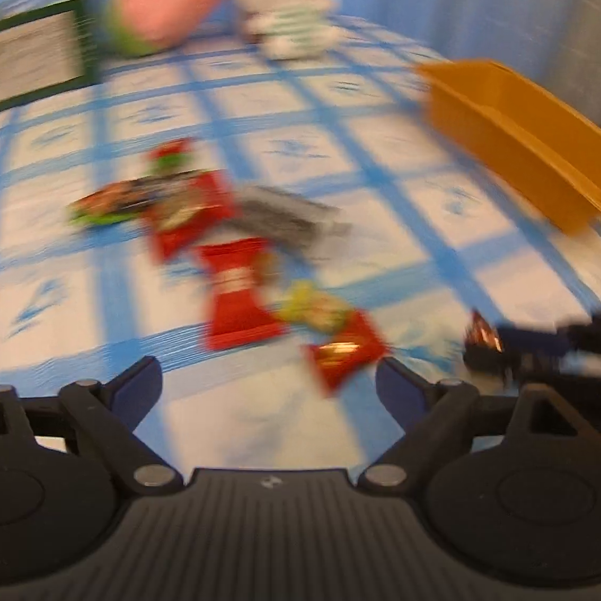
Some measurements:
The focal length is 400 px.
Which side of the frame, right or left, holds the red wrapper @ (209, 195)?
left
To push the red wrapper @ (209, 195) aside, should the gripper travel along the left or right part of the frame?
left
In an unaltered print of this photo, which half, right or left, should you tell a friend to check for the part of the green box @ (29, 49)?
left
